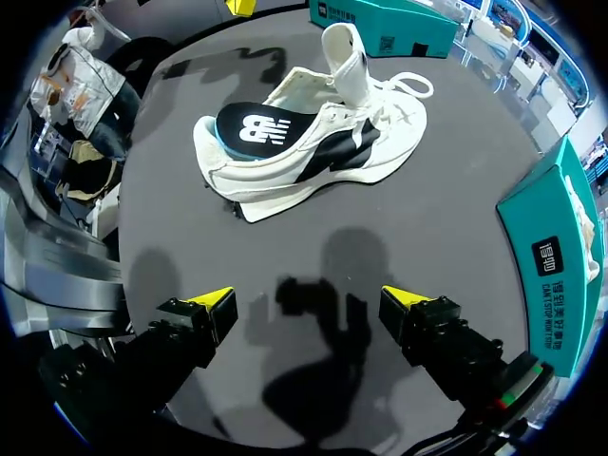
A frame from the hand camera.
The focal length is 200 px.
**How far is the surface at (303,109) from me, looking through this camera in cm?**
19.6 centimetres

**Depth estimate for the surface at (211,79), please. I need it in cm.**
35.4 centimetres

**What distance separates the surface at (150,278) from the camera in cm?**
22.1 centimetres

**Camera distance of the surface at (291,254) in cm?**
22.0 centimetres

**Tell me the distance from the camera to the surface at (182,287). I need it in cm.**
21.5 centimetres

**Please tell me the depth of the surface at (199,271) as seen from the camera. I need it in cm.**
22.1 centimetres

